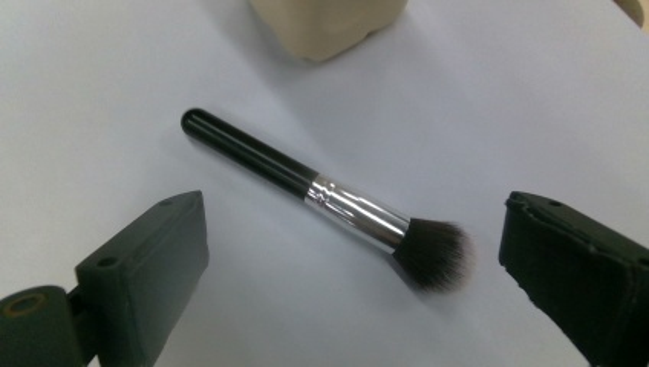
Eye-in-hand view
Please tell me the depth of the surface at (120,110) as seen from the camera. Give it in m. 0.186 metres
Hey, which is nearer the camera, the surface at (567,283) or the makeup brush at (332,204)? The surface at (567,283)
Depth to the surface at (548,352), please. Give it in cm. 16.5 centimetres
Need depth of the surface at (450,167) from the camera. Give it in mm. 182 millimetres
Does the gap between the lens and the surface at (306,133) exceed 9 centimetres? Yes
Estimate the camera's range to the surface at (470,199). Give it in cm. 17.9 centimetres
